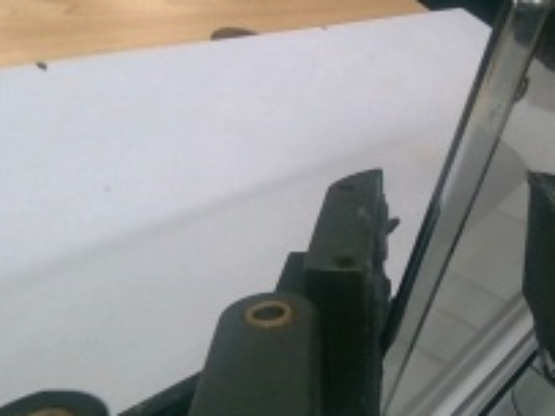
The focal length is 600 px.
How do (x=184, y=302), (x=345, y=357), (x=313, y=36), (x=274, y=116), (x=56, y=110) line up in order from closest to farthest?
(x=345, y=357) < (x=184, y=302) < (x=56, y=110) < (x=274, y=116) < (x=313, y=36)

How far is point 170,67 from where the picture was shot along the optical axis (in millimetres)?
346

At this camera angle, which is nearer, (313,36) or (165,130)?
(165,130)

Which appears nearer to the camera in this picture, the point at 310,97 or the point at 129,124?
the point at 129,124

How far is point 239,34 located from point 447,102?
155 millimetres

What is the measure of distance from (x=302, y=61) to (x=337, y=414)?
1.096 ft

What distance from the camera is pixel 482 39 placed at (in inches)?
20.36

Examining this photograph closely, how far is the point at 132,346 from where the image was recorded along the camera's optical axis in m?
0.213

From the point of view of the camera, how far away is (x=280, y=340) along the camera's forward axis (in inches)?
2.66

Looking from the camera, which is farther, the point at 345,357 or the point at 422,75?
the point at 422,75

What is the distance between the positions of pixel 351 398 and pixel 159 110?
25.4 cm

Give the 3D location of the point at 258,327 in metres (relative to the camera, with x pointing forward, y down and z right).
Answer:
(0.070, 0.014, -0.002)

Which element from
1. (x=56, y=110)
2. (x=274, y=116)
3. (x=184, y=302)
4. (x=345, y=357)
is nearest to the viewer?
(x=345, y=357)

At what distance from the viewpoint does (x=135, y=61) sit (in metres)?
0.341

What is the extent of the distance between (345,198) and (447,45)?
430 millimetres

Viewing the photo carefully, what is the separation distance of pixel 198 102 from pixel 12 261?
134 mm

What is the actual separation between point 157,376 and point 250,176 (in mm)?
116

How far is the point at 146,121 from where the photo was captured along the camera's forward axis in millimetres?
305

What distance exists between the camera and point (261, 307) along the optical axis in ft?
0.242

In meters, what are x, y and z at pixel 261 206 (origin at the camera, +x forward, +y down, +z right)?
(0.280, -0.001, -0.006)

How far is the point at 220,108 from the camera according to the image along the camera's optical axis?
0.329 metres

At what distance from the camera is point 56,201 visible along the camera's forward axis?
0.255 metres

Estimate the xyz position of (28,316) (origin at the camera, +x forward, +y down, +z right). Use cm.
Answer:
(21.4, 3.6, -8.0)
